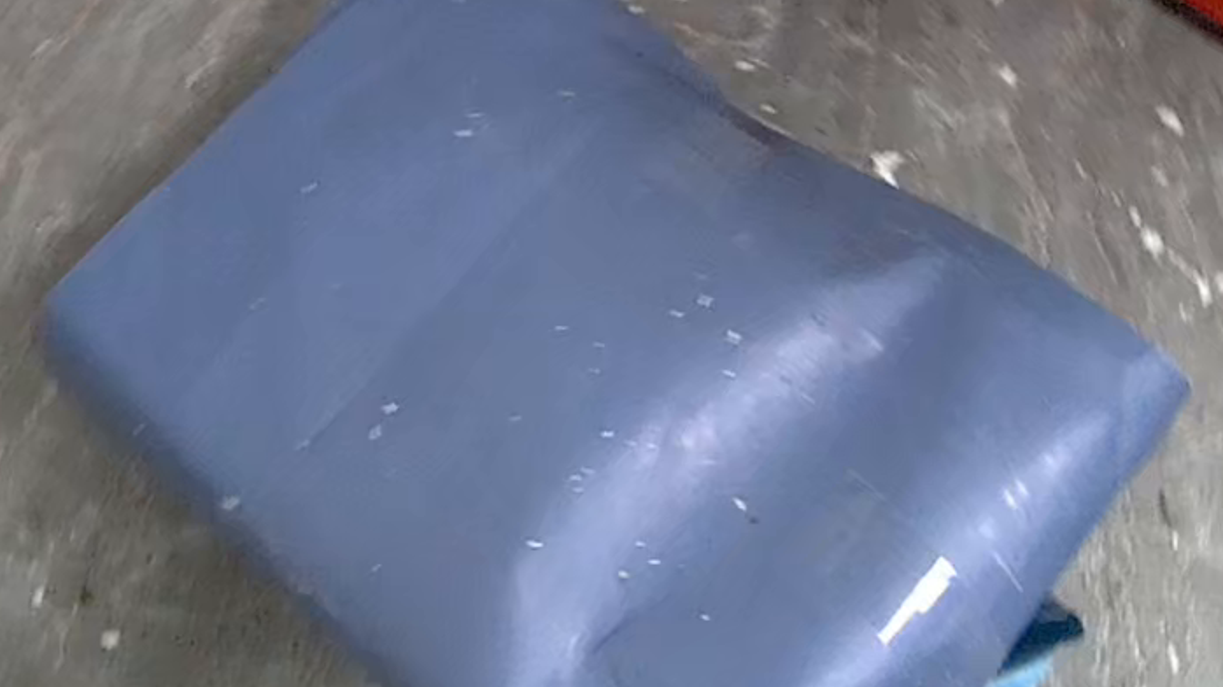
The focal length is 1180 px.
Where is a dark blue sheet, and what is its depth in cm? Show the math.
Location: (682, 446)
Edge pixels: (388, 686), (843, 165)
Apparent span = √((843 − 388)² + (686 − 165)²) = 692 px
Physical span ≈ 13.8 cm
Distance from the camera = focal length × physical span / apparent span = 1180 × 13.8 / 692 = 23.5 cm
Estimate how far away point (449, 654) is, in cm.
22.0
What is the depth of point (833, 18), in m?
0.359
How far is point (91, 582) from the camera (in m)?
0.315
